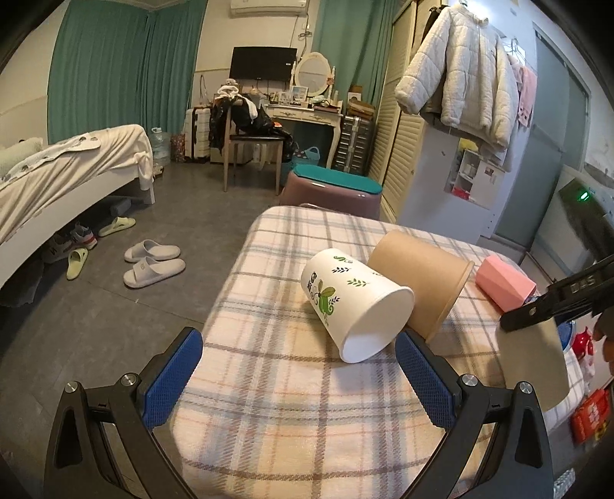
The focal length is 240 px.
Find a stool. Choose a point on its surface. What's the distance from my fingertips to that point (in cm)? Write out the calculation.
Where the fingertips would meet: pixel (297, 324), depth: about 13.1 cm
Stool: pixel (330, 188), depth: about 68.8 cm
Forward = object depth - fingertip depth = 68.8 - 13.1 = 55.7 cm
Right of the fingertips: about 9.8 cm
Down from the fingertips: about -26.0 cm
Distance = sqrt(forward^2 + right^2 + down^2) = sqrt(55.7^2 + 9.8^2 + (-26.0)^2) = 62.2 cm
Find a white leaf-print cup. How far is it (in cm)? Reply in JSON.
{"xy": [357, 299], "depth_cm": 14.9}
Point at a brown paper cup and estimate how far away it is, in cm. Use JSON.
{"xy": [426, 276], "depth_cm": 17.1}
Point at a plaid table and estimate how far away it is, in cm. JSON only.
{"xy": [269, 403], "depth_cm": 14.0}
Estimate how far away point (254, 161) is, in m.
2.493
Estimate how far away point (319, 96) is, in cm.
194.9
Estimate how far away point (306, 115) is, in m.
1.918
